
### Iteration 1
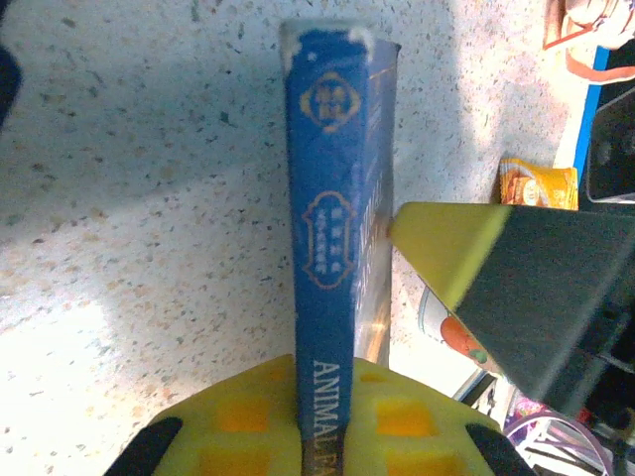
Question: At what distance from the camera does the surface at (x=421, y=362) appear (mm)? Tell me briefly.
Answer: 287mm, roughly.


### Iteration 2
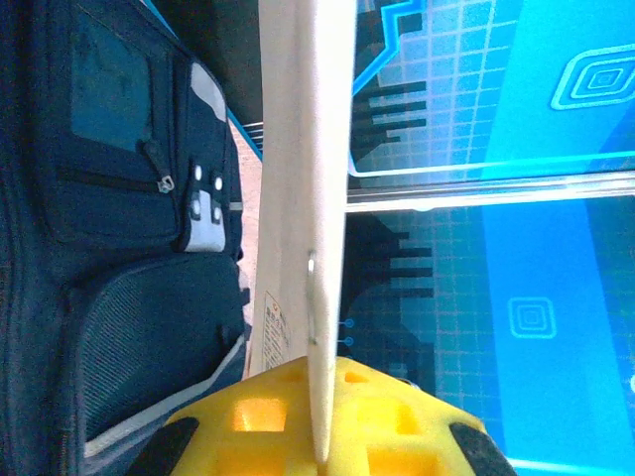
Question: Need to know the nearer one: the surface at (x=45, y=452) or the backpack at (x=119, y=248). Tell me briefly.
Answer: The surface at (x=45, y=452) is closer to the camera.


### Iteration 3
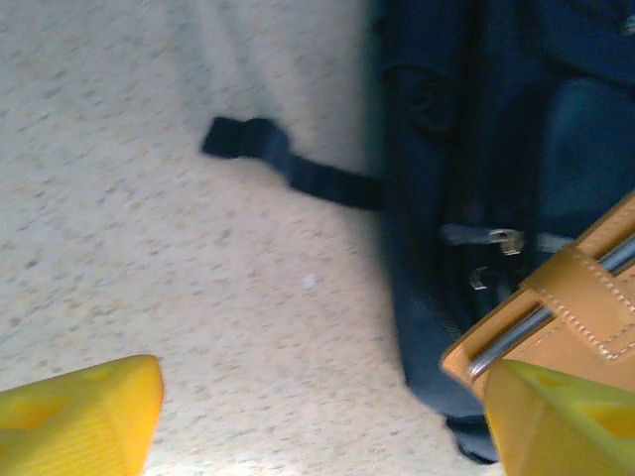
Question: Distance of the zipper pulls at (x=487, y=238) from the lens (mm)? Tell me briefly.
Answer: I'd say 219mm.


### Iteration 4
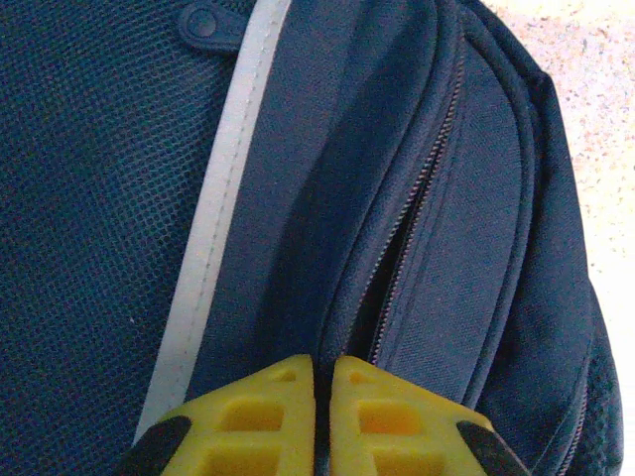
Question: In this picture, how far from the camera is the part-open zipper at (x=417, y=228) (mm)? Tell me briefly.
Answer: The camera is 111mm from the part-open zipper at (x=417, y=228).

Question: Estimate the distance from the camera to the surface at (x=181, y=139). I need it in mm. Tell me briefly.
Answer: I'd say 103mm.

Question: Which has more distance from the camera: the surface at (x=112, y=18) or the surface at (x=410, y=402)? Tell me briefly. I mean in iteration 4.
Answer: My answer is the surface at (x=112, y=18).

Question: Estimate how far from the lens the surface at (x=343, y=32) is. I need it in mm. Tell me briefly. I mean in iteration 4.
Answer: Somewhere near 113mm.

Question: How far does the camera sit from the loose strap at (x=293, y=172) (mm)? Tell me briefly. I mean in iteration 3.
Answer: About 247mm.

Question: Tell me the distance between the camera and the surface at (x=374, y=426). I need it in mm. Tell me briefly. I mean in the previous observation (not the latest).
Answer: Estimated at 276mm.

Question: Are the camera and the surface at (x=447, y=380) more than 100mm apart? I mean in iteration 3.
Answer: yes

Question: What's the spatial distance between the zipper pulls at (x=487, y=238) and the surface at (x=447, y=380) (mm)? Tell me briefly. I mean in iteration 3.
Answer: About 96mm apart.

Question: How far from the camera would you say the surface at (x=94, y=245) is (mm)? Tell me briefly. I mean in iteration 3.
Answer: 193mm from the camera.

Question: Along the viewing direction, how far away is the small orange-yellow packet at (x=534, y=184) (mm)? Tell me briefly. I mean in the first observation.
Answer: It's 298mm away.

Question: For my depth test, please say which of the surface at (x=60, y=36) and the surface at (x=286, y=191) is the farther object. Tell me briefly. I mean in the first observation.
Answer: The surface at (x=286, y=191) is farther.

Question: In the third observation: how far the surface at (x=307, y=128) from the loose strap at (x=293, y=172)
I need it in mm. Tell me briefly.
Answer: ~33mm

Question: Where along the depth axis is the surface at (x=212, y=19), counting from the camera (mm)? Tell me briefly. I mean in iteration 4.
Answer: Estimated at 104mm.

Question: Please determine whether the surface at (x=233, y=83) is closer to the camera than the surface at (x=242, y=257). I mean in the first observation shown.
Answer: yes

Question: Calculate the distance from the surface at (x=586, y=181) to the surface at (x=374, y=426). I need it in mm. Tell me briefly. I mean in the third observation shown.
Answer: approx 214mm

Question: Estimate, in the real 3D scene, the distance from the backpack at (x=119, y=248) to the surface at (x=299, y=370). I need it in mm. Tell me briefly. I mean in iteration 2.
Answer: Just about 221mm.

